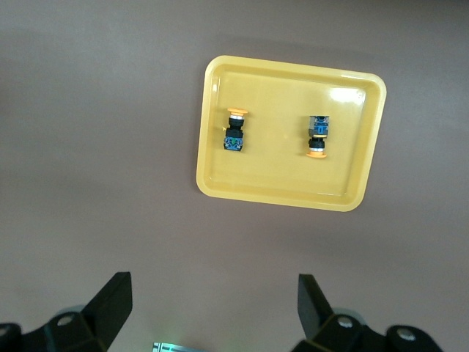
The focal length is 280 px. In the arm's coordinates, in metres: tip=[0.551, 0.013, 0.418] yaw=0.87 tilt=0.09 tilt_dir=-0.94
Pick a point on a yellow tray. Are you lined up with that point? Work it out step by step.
Yellow tray: pixel (272, 171)
Spot straight below the gripper: (233, 164)
Gap right in the picture ≈ 0.081 m
Gap up in the picture ≈ -0.015 m
Picture right, in the arm's axes = (cos(yaw), sin(yaw)) = (cos(0.87), sin(0.87)) = (0.645, 0.764)
Picture up, in the arm's axes = (-sin(yaw), cos(yaw)) = (-0.764, 0.645)
Move = gap right × picture right + gap up × picture up = 0.081 × (0.645, 0.764) + (-0.015) × (-0.764, 0.645) = (0.064, 0.052) m
New position = tip + move = (0.551, 0.013) + (0.064, 0.052) = (0.615, 0.065) m
Length of the move = √(0.064² + 0.052²) = 0.082 m
Lined up (within 0.02 m)? 0.082 ≥ 0.02, so no
